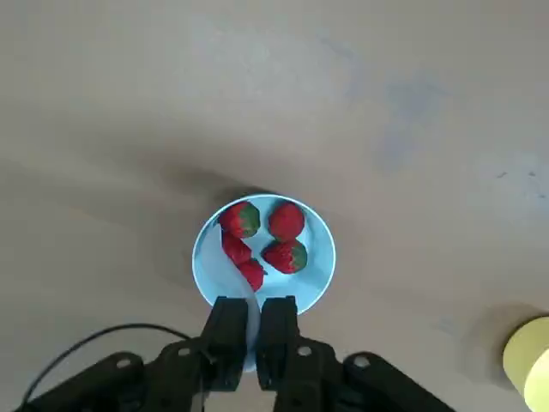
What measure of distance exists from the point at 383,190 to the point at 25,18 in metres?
0.323

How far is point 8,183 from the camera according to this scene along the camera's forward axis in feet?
0.902

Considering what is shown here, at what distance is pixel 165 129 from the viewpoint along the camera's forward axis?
0.279 metres

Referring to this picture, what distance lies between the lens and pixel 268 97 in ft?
0.925

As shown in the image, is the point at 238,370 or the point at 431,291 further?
the point at 431,291

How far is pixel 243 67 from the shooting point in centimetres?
27.2

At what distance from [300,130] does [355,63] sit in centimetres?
7.3

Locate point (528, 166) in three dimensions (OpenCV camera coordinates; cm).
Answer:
(25.7, -4.3, 33.5)

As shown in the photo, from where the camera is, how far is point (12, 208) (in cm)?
28.1

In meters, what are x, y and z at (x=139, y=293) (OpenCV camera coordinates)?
(-0.133, 0.081, 0.320)

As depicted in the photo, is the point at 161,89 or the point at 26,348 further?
the point at 26,348

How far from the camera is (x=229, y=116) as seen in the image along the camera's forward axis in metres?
0.282

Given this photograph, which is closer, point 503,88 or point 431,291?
point 503,88

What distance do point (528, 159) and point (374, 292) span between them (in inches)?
8.13

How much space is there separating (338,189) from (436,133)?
0.348 feet

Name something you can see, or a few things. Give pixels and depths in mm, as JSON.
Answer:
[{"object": "blue bowl", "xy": [320, 259], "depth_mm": 299}, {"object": "strawberries", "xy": [286, 221], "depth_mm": 284}]

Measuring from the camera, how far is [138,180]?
0.945ft

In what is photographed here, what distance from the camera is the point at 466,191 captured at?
0.334 metres
